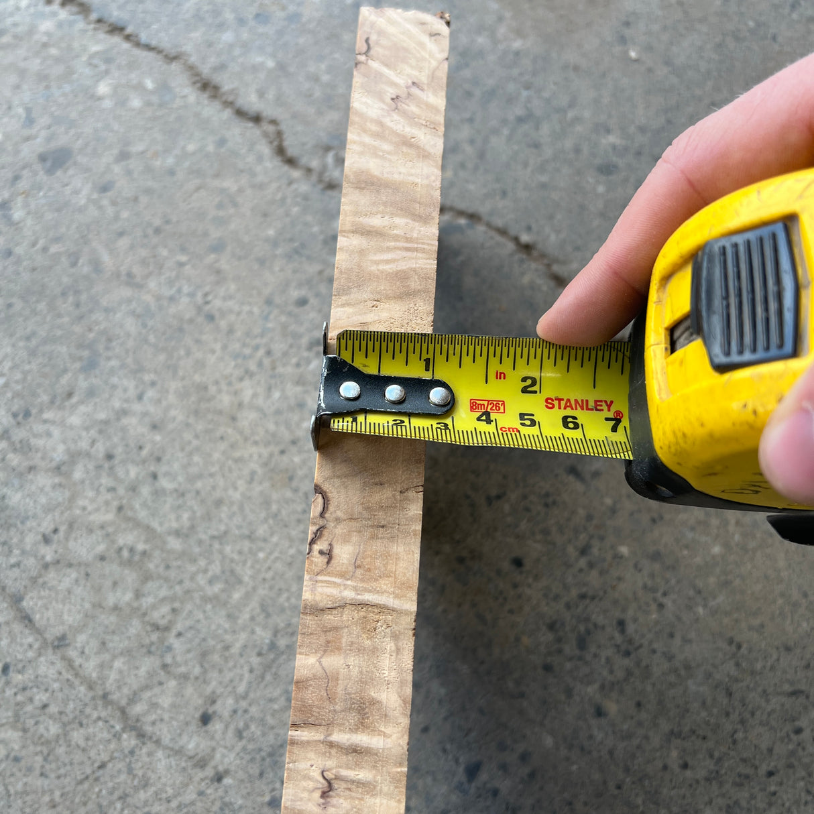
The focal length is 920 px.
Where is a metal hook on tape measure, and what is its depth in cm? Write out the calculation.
Pixel: (373, 392)
Endpoints: (319, 389), (454, 397)
Size in pixels = sqrt((454 - 319)^2 + (397 - 389)^2) = 135 px
Physical size: about 3.1 cm
Depth = focal length * physical size / size in pixels = 920 * 3.1 / 135 = 21.1 cm
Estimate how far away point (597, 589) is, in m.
0.29
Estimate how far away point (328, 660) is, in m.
0.20
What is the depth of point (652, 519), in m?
0.30
